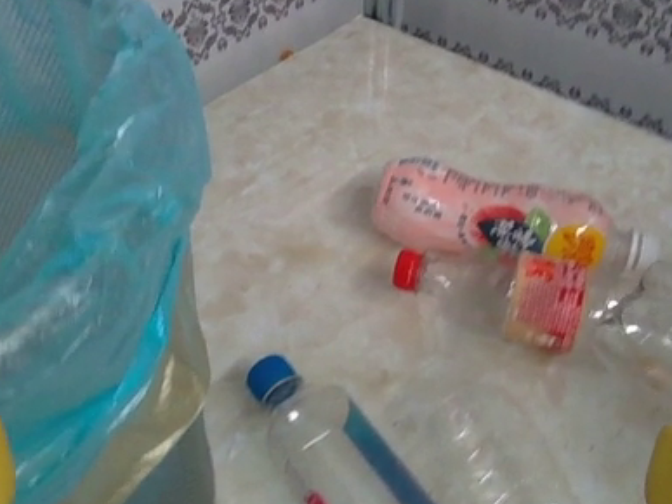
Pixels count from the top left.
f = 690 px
the point at column 47, row 16 further than 70 centimetres from cam
[1] Yes
[2] No
Answer:
[2]
which of the point at column 398, row 336 and the point at column 622, row 487 does the camera see from farther away
[1] the point at column 398, row 336
[2] the point at column 622, row 487
Answer:
[1]
Depth check: which is nearer the camera, the point at column 230, row 292 or the point at column 231, row 426?
[1] the point at column 231, row 426
[2] the point at column 230, row 292
Answer:
[1]
